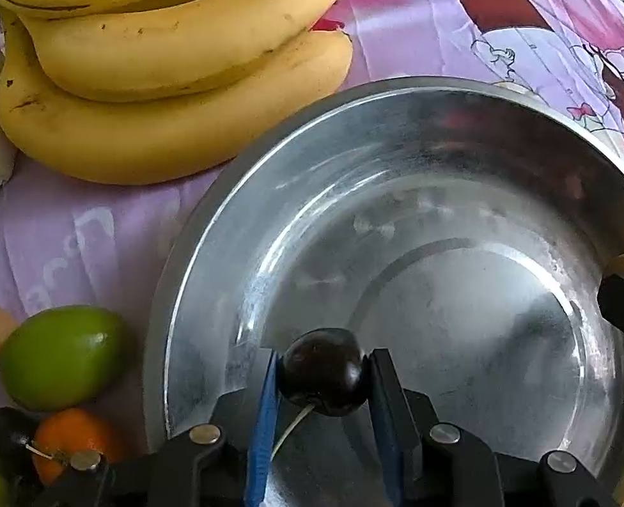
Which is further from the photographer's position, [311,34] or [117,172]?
[311,34]

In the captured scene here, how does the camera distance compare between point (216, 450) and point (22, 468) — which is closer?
point (216, 450)

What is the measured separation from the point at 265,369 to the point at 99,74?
11.7 centimetres

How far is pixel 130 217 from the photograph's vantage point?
155mm

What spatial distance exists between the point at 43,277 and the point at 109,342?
0.06 m

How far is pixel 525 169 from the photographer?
0.17 meters

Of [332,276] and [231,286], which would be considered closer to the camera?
[231,286]

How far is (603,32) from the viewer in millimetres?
234

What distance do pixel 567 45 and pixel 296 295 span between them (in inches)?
10.84

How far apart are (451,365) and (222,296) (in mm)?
91

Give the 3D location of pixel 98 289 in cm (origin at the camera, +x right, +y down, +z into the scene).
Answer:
(-8.7, 1.5, 14.4)

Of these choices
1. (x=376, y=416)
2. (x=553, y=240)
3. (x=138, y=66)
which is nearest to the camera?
(x=376, y=416)

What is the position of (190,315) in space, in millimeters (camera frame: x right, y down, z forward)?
(-38, 19, 116)

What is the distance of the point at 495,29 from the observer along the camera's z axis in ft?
0.71

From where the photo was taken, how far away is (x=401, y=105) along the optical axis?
5.79 inches

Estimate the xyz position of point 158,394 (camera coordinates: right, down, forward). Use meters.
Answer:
(-0.045, 0.041, 0.103)

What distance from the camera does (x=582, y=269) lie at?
157 mm

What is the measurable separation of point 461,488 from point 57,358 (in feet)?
0.41

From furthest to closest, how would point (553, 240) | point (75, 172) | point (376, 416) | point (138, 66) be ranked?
1. point (553, 240)
2. point (75, 172)
3. point (138, 66)
4. point (376, 416)

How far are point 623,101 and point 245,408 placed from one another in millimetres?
307

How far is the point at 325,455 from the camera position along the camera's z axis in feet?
0.42

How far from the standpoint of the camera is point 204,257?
121 millimetres

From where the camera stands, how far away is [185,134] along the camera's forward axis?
0.15 m
